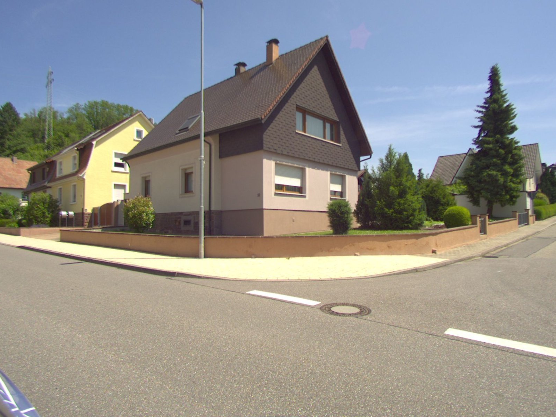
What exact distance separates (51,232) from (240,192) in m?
18.1

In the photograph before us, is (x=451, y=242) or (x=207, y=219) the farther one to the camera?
(x=207, y=219)

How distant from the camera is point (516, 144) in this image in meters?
29.2

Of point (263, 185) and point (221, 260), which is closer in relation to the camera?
point (221, 260)

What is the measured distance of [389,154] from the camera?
17.4m

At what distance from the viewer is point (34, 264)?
11358 mm

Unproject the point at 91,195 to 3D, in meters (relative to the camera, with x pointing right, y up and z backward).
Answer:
(-14.90, 1.00, -27.48)

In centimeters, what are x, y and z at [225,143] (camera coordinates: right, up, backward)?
(-243, 291, -1604)

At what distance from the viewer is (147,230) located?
16342 mm

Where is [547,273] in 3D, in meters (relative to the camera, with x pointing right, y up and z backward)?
(6.36, -1.50, -8.26)

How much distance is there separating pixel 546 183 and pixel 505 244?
48.3 m

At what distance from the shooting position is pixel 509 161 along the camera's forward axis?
28.5 meters

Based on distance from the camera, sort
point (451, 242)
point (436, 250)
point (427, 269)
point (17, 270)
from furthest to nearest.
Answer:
point (451, 242) > point (436, 250) > point (17, 270) > point (427, 269)

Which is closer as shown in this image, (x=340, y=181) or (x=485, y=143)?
(x=340, y=181)

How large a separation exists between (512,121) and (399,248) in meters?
24.6

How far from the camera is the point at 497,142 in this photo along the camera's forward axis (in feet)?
95.6

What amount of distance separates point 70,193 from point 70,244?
44.9 feet

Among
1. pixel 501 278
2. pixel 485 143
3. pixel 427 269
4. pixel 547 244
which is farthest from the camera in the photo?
pixel 485 143

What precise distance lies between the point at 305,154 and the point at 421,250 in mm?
7026

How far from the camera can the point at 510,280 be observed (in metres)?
7.55

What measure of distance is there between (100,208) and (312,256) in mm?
21563

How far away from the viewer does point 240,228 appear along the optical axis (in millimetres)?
15349

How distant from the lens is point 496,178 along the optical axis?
90.8 ft
